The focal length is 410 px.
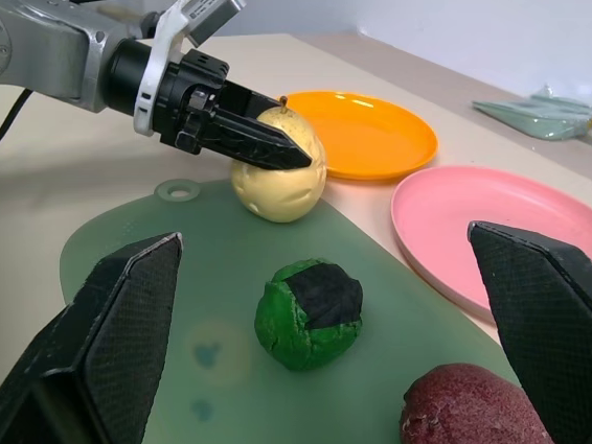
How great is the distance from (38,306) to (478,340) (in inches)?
10.64

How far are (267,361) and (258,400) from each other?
23 mm

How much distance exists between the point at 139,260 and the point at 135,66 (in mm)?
224

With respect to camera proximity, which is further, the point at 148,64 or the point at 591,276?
the point at 148,64

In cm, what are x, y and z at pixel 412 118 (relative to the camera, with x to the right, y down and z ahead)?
(13.6, -12.1, 48.6)

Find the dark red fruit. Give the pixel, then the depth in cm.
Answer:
(478, 424), 16.4 cm

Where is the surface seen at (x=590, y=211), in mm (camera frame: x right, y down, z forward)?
(251, -9, 355)

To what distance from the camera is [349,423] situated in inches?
8.17

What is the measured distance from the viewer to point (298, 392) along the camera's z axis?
21.8cm

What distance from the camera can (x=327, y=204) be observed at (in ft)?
1.176

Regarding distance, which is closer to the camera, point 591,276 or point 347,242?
point 591,276

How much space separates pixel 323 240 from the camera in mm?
318

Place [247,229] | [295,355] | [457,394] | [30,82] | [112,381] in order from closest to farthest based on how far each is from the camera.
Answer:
[112,381], [457,394], [295,355], [30,82], [247,229]

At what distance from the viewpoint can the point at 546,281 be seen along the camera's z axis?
0.244 ft

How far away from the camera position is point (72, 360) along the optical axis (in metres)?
0.055

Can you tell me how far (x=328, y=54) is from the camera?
0.756 m

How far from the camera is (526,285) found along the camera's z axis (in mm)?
80

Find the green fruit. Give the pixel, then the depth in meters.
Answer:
[309, 311], 0.201 meters
